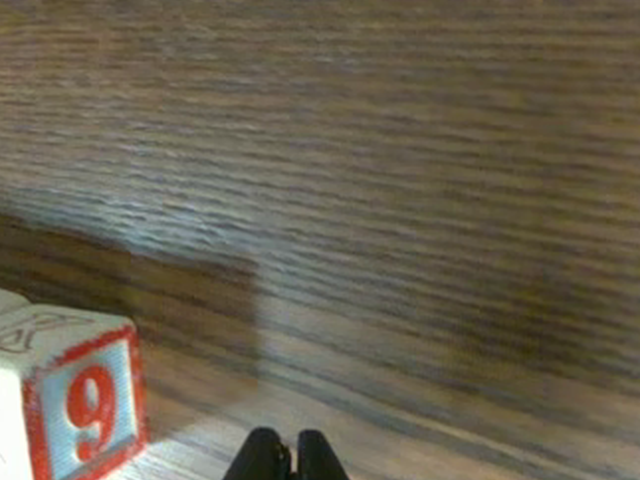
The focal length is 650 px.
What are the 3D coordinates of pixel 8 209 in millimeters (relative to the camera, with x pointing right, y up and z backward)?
(-72, 7, -144)

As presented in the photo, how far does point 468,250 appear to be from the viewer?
0.10 m

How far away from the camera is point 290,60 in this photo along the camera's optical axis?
0.346 feet

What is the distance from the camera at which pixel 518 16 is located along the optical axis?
0.09 m

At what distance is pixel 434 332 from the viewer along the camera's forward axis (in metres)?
0.10

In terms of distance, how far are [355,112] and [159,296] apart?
0.06 m

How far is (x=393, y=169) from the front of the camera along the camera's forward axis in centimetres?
10.1

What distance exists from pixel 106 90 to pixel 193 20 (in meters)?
0.03

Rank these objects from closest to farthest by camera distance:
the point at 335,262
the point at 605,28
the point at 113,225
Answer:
the point at 605,28 → the point at 335,262 → the point at 113,225

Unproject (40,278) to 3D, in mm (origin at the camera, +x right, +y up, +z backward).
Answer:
(-64, -9, -144)

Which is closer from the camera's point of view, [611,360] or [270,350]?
[611,360]

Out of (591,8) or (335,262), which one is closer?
(591,8)

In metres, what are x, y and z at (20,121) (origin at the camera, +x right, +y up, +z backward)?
(-0.066, 0.026, -0.137)

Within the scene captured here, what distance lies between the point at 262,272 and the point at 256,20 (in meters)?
0.04

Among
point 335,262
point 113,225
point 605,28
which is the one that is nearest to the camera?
point 605,28

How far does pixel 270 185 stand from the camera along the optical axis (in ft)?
0.37

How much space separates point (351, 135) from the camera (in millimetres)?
103

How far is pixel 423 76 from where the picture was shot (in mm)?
96

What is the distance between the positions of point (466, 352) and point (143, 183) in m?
0.07

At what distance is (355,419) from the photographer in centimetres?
11.3

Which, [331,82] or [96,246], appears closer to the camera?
[331,82]

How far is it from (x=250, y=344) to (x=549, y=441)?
0.175ft

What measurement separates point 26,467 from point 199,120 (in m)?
0.07
